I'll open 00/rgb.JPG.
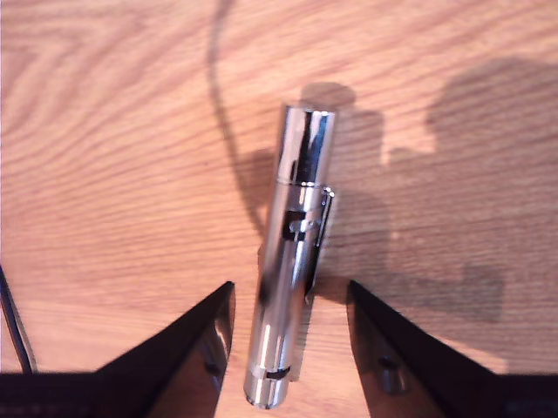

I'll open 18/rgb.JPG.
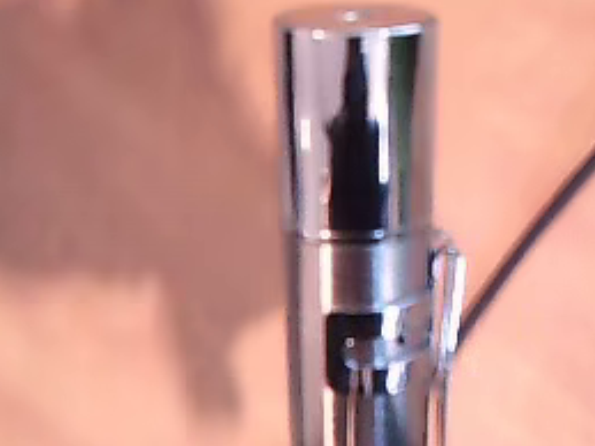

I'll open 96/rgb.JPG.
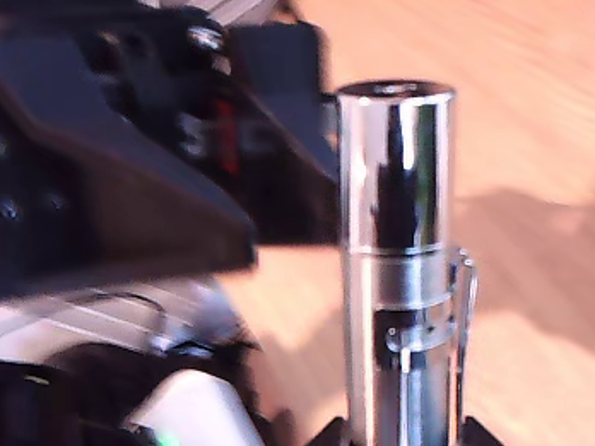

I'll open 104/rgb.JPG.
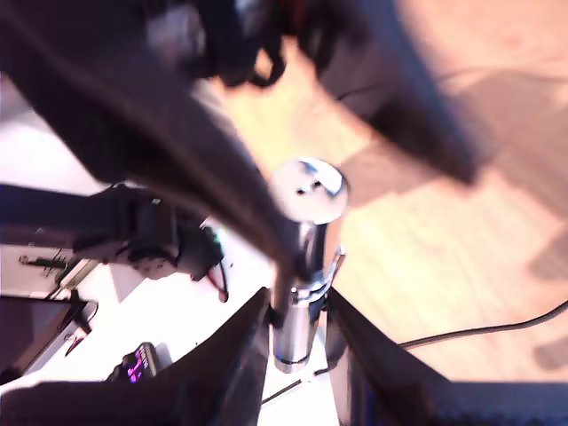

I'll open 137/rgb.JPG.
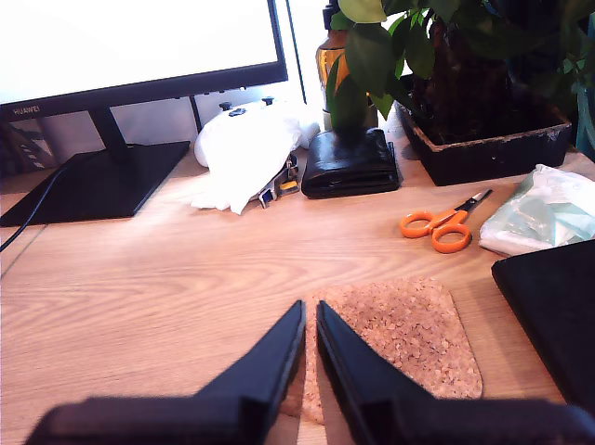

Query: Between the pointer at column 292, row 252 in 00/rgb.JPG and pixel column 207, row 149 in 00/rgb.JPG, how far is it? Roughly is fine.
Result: Estimated: 5 cm.
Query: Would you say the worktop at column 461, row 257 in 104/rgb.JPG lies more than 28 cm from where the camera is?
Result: Yes.
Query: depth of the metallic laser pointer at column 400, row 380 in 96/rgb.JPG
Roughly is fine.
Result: Somewhere near 11 cm.
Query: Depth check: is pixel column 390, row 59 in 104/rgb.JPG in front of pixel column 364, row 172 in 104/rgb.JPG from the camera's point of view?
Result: Yes.
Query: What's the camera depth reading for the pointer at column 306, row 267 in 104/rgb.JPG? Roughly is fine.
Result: 10 cm from the camera.
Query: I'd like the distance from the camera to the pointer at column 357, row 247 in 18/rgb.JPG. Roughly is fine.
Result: Roughly 11 cm.
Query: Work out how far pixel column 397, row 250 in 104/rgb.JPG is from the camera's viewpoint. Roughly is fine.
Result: About 39 cm from the camera.
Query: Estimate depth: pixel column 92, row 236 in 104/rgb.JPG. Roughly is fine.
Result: About 38 cm from the camera.
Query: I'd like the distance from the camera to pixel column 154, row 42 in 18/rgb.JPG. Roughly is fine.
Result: I'd estimate 37 cm.
